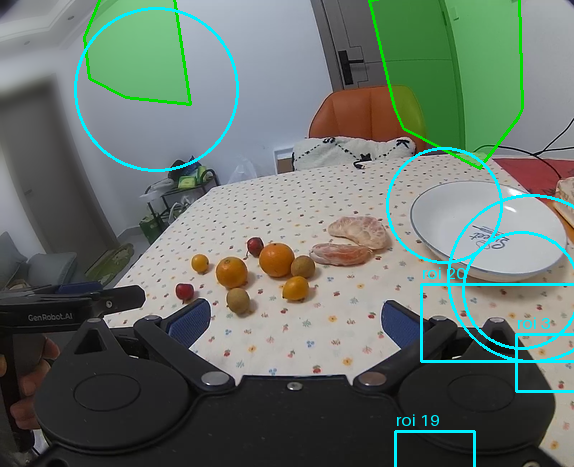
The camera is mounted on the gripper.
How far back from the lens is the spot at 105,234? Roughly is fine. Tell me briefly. The spot at 105,234 sits 2334 mm from the camera.
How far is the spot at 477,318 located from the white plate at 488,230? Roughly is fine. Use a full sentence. The 3D distance between the spot at 477,318 and the white plate at 488,230 comes to 147 mm.
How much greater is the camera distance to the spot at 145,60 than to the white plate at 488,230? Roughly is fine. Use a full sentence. From the viewpoint, the spot at 145,60 is farther than the white plate at 488,230 by approximately 1279 mm.
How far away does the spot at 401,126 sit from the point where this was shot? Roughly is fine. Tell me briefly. The spot at 401,126 sits 870 mm from the camera.
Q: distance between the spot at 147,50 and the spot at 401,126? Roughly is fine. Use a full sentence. The direct distance between the spot at 147,50 and the spot at 401,126 works out to 2024 mm.
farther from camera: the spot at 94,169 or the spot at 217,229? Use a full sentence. Of the pair the spot at 94,169 and the spot at 217,229, the one farther out is the spot at 94,169.
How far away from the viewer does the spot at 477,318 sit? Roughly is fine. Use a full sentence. Along the camera's viewing axis, the spot at 477,318 is 196 mm out.
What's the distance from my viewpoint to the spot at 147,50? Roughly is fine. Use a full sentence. In this image, the depth of the spot at 147,50 is roughly 1514 mm.
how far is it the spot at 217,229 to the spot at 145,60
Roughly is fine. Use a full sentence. The real-world distance between the spot at 217,229 and the spot at 145,60 is approximately 2081 mm.
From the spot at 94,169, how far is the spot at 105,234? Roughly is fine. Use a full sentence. The 3D distance between the spot at 94,169 and the spot at 105,234 comes to 702 mm.
